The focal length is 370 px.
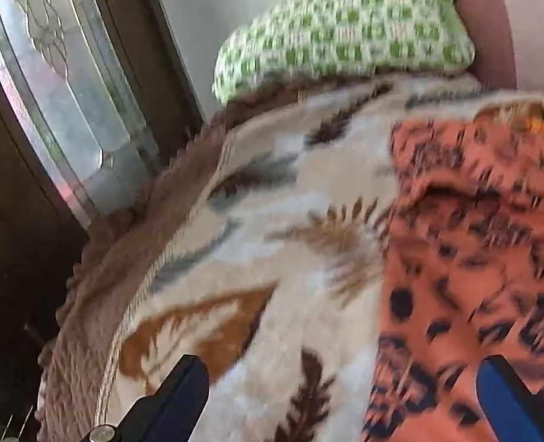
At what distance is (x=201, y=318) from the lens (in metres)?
0.329

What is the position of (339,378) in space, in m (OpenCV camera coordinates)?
(0.046, 0.114, 0.243)

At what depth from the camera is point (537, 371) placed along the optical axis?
17.8 centimetres

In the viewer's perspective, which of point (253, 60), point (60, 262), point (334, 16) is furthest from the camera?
point (60, 262)

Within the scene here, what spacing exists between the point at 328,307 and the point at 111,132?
2.862 ft

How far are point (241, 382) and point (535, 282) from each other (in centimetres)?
24.7

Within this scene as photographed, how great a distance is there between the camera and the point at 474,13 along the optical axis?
60.1cm

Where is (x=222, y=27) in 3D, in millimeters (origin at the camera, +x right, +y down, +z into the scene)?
(-190, -641, 1087)

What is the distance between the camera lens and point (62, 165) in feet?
2.604

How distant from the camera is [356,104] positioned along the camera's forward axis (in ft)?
1.945

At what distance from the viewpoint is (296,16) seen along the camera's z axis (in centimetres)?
66.5

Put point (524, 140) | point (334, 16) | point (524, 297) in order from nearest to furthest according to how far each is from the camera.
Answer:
point (524, 297) → point (524, 140) → point (334, 16)

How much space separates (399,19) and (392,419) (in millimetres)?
642

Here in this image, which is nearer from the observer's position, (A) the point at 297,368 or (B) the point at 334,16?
(A) the point at 297,368

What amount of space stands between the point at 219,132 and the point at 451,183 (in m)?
0.417

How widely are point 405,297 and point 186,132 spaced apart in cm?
109.2

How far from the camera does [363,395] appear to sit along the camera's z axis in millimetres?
226

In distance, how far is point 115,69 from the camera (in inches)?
36.13

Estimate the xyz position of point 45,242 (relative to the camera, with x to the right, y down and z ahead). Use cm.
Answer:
(-53.7, 3.4, 73.4)

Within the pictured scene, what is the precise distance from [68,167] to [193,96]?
0.548 metres

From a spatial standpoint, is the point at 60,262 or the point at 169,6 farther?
the point at 169,6

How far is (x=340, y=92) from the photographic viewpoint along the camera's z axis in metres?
0.603
